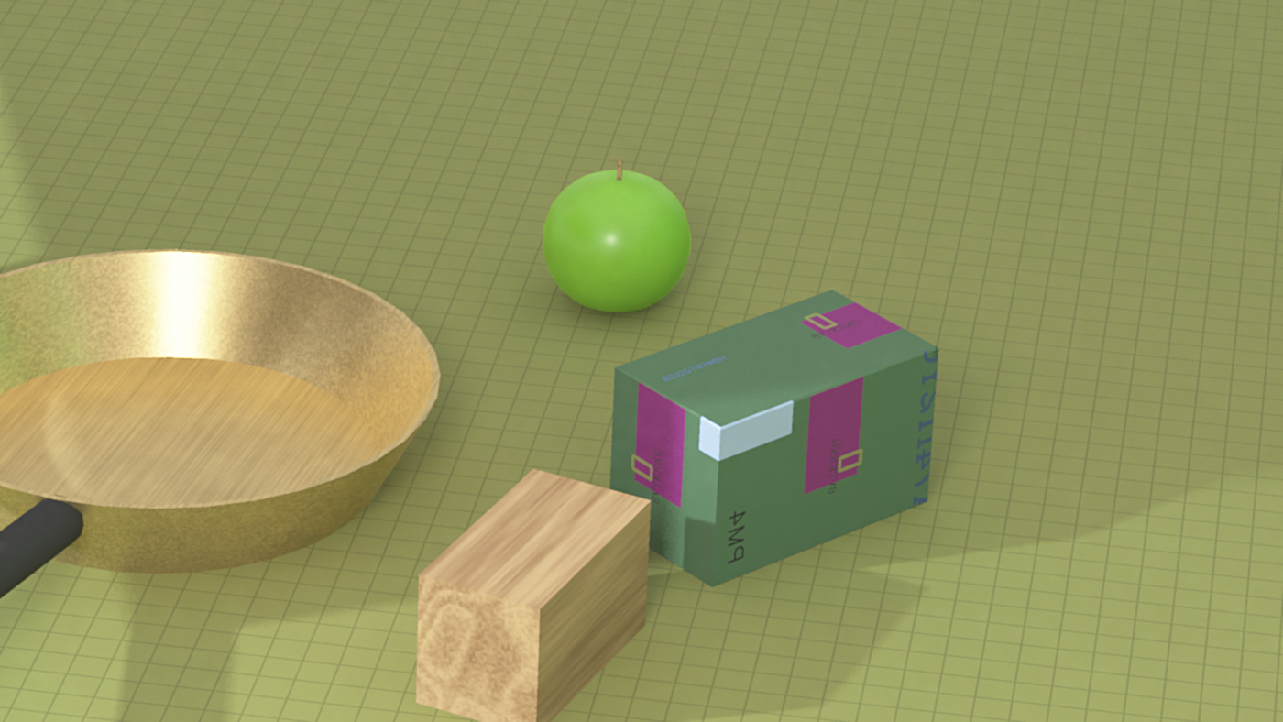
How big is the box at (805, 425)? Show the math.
Real size ≈ 14.4 cm
Edges: (620, 492), (935, 379)
Size in pixels = √((935 - 620)² + (492 - 379)²) = 335 px
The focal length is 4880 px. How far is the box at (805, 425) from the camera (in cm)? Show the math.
Depth = focal length · real size / size in pixels = 4880 · 14.4 / 335 = 209.8 cm
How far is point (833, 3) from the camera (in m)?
2.62
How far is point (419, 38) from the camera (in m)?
2.55
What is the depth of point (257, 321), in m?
2.21
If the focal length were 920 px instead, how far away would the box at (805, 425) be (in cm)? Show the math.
Depth = focal length · real size / size in pixels = 920 · 14.4 / 335 = 39.5 cm
